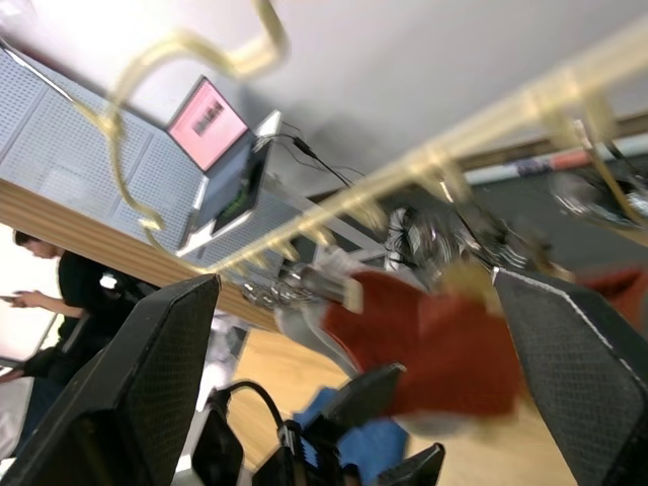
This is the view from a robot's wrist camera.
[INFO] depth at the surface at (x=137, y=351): 7 cm
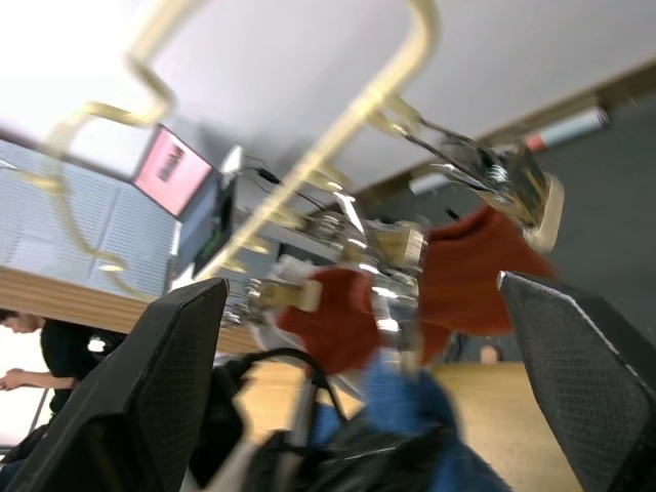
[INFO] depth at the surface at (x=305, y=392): 20 cm
